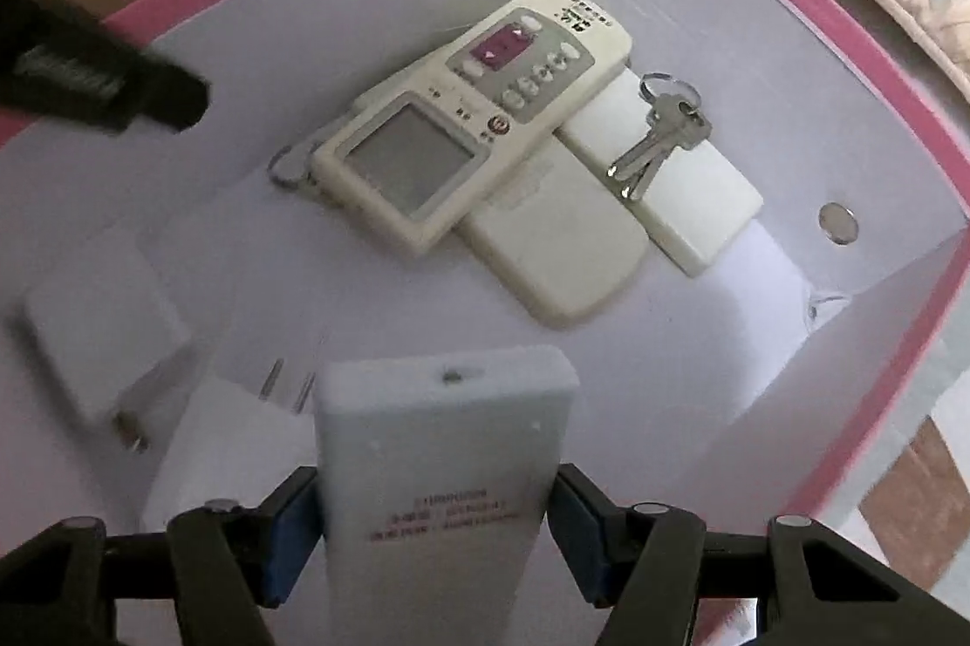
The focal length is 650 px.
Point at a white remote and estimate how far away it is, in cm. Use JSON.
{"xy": [443, 472], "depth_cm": 11.3}
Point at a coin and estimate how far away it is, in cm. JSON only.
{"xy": [837, 221], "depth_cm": 22.3}
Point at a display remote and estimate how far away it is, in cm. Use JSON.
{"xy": [469, 115], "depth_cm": 22.5}
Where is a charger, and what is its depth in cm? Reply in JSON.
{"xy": [107, 329], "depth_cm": 20.2}
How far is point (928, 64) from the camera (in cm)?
22.1
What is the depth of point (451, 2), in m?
0.241
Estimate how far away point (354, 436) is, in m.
0.105
